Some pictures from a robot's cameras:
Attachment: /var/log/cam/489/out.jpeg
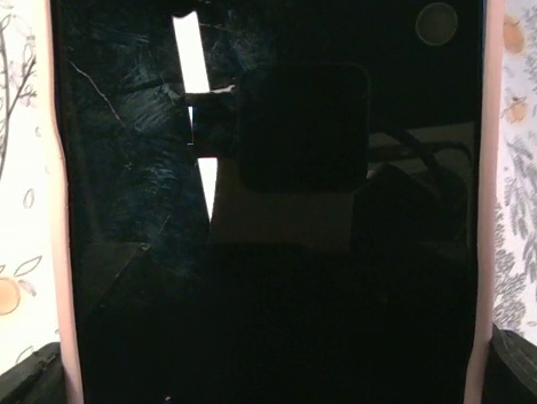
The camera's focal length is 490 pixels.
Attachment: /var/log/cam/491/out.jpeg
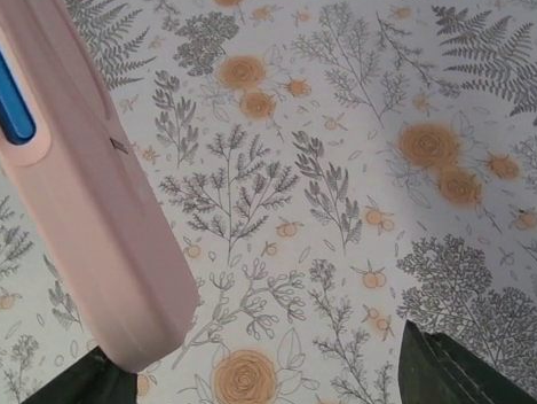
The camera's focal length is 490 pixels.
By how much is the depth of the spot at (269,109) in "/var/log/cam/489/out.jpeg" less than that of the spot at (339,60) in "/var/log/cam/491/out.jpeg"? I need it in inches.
13.7in
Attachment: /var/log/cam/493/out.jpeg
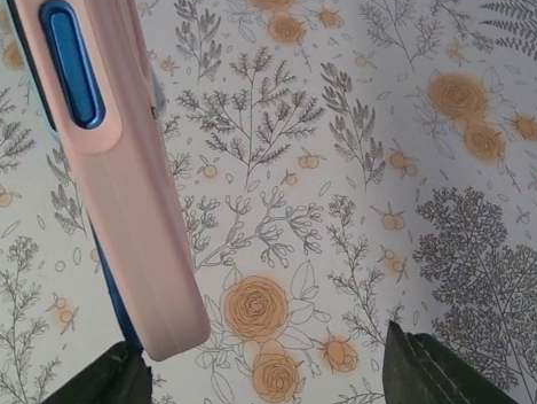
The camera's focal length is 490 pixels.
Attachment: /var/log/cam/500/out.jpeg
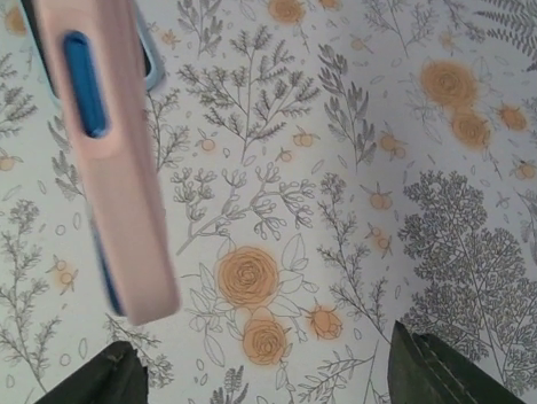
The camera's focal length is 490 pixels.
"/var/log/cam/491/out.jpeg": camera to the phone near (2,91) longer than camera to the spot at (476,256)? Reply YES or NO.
NO
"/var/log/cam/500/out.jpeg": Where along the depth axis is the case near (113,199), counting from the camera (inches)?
about 3.7in
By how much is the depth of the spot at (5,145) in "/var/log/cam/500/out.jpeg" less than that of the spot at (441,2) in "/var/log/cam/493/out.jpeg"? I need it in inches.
3.3in
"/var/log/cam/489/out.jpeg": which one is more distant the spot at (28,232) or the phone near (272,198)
the spot at (28,232)
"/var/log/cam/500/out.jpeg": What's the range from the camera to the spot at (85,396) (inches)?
about 2.8in
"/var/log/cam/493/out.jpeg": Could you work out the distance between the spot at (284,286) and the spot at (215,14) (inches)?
about 8.9in
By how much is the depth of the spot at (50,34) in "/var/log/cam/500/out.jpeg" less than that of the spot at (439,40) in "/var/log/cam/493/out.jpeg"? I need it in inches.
12.0in
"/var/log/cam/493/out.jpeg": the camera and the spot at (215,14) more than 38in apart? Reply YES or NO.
NO
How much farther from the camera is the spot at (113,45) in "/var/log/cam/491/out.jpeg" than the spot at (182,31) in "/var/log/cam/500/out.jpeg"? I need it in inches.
3.4in
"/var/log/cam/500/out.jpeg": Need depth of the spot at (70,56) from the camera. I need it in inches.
about 3.5in
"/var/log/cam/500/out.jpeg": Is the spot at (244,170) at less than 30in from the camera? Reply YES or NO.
YES
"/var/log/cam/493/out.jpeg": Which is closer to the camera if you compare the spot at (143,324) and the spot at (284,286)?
the spot at (143,324)
